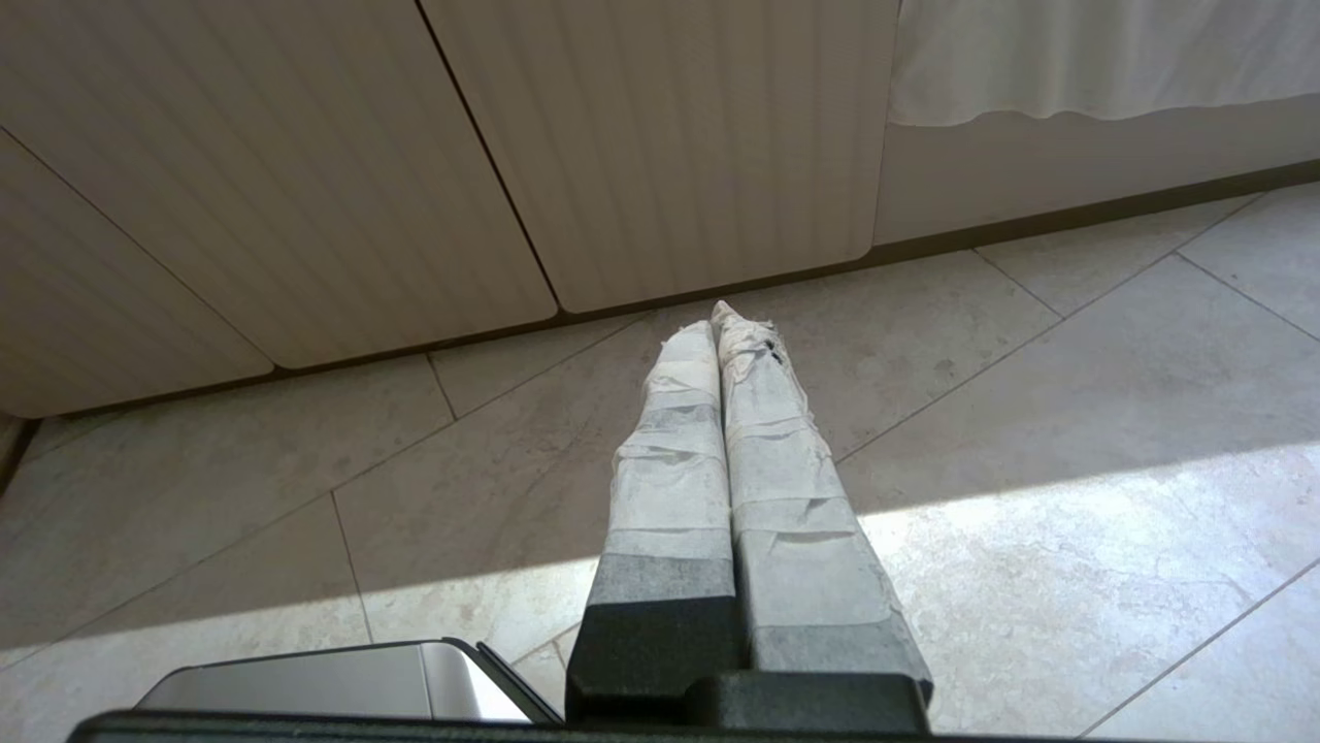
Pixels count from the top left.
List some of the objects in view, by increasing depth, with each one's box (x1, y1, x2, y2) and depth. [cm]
white curtain: [890, 0, 1320, 126], 66.4 cm
beige ribbed cabinet: [0, 0, 557, 367], 68.8 cm
beige ribbed cabinet: [423, 0, 898, 312], 70.8 cm
beige ribbed cabinet: [0, 133, 272, 418], 82.6 cm

